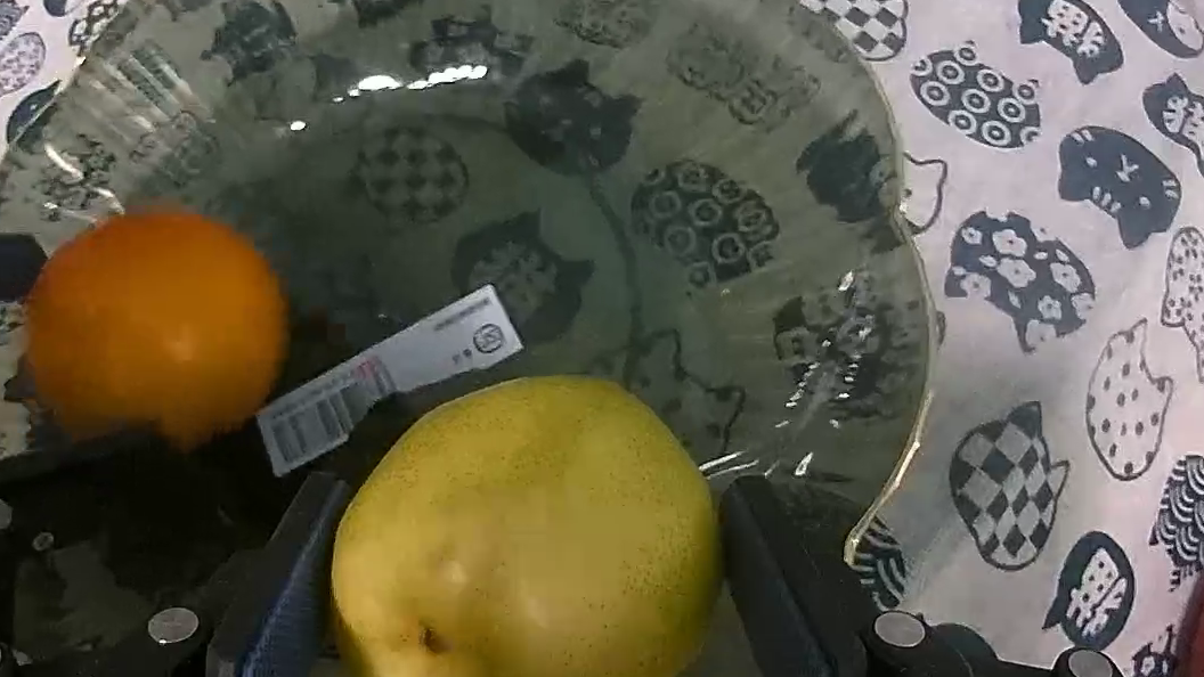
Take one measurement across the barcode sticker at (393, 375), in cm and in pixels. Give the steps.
Real span ≈ 7.6 cm
Opposite edges: (264, 442), (508, 316)
Apparent span = √((508 − 264)² + (442 − 316)²) = 275 px
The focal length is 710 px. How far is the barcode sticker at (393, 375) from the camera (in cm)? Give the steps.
Depth = focal length × real span / apparent span = 710 × 7.6 / 275 = 19.6 cm
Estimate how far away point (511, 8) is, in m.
0.212
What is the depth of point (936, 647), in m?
0.068
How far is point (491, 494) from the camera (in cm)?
9.2
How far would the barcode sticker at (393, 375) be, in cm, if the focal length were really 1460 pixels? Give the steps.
Depth = focal length × real span / apparent span = 1460 × 7.6 / 275 = 40.3 cm
